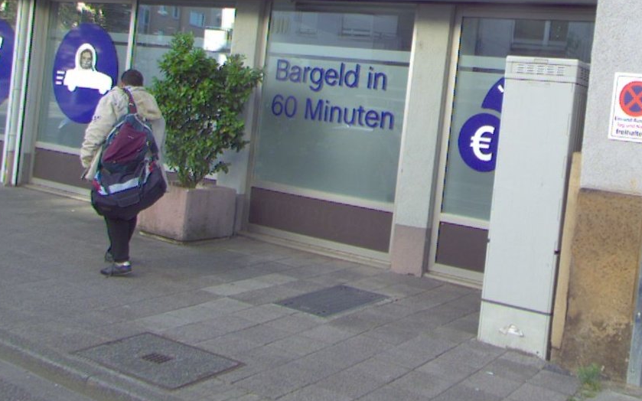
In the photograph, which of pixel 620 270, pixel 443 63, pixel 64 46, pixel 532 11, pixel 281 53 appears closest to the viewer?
pixel 620 270

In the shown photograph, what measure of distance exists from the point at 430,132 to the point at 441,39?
817 millimetres

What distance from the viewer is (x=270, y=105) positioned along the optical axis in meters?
8.20

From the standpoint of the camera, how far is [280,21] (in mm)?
8211

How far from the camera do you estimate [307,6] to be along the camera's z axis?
847 centimetres

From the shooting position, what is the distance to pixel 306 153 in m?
8.04

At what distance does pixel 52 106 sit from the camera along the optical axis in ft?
34.1

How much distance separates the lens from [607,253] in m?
4.44

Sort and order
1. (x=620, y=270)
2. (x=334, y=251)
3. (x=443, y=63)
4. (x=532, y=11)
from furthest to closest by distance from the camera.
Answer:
(x=334, y=251), (x=443, y=63), (x=532, y=11), (x=620, y=270)

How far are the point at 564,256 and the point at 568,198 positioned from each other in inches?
14.3

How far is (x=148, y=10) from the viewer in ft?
36.4

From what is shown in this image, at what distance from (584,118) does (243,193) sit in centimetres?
426

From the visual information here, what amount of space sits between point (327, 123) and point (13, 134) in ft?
15.5

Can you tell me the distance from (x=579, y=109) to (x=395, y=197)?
2.62m

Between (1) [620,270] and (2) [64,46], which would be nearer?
(1) [620,270]

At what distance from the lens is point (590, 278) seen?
14.8 feet

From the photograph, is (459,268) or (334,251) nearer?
(459,268)

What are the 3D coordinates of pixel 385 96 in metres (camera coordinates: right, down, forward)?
(0.62, -0.96, 7.16)

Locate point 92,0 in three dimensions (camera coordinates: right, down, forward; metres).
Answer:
(-2.75, -2.38, 9.68)

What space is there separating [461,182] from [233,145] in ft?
7.87

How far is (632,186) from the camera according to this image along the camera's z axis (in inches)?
173

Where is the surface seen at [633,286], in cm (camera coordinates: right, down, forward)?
(188, 50, 436)

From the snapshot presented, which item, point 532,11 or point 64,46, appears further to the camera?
point 64,46
